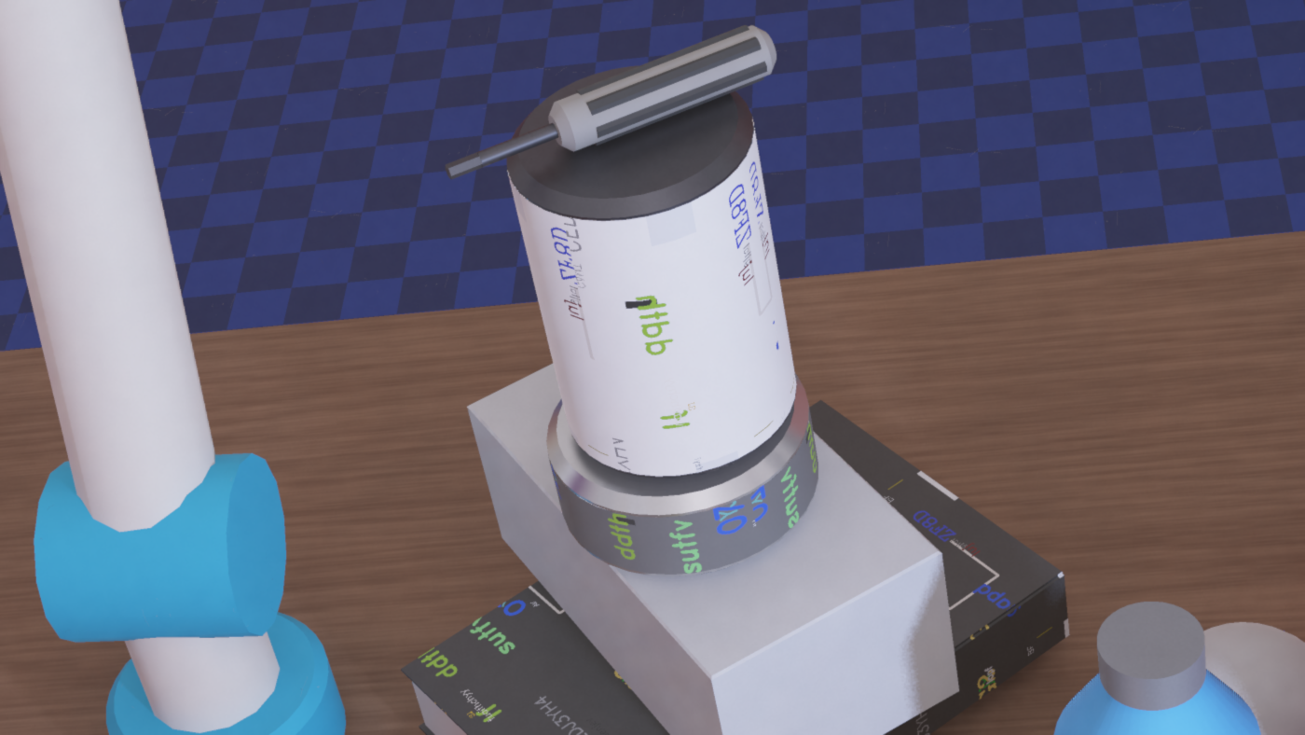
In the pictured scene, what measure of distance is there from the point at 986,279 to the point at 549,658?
0.936ft

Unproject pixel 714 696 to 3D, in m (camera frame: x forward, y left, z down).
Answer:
(0.845, -0.019, 0.101)

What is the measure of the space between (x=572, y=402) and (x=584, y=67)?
1.728 metres

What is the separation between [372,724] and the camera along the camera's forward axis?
99.4 centimetres

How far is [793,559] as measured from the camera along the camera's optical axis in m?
0.873

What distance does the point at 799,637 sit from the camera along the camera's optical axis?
2.791 feet

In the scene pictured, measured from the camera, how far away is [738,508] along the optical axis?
0.856 m

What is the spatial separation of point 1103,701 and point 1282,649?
0.111 metres

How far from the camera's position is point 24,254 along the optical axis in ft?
2.862

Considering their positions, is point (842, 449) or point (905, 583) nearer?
point (905, 583)

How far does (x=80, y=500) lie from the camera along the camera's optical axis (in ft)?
2.986

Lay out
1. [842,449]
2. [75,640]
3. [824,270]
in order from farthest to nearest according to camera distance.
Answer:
[824,270], [842,449], [75,640]

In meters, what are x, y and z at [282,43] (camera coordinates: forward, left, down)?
(2.671, 0.358, -0.314)

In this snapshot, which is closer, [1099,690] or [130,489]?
[1099,690]

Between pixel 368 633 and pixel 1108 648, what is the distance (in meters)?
0.346

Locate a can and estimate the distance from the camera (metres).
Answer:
(659, 287), 0.804 metres

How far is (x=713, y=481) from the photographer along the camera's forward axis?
0.854 metres

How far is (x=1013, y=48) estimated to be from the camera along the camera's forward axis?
247.1 cm
